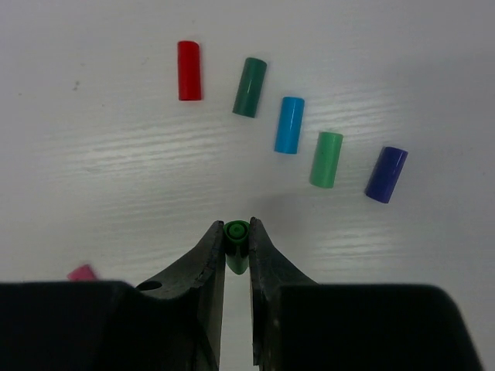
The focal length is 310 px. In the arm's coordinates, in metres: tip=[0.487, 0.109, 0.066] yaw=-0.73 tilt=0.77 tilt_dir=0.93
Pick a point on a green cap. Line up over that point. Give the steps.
Green cap: at (327, 152)
Where the gripper would land: (238, 227)
Offset right in the image: about 0.047 m
Offset up in the image: about 0.035 m
Image right, in the arm's axes = (cos(yaw), sin(yaw)) = (cos(-0.73), sin(-0.73)) = (0.745, -0.667)
Image up, in the arm's axes = (-sin(yaw), cos(yaw)) = (0.667, 0.745)
Move = offset right * image right + offset up * image up = 0.047 * (0.745, -0.667) + 0.035 * (0.667, 0.745) = (0.058, -0.005) m
New position = tip + move = (0.487, 0.109) + (0.058, -0.005) = (0.545, 0.104) m
Distance to move = sqrt(0.058^2 + (-0.005)^2) = 0.058 m
Lined up to begin with (within 0.02 m)? 0.058 >= 0.02, so no
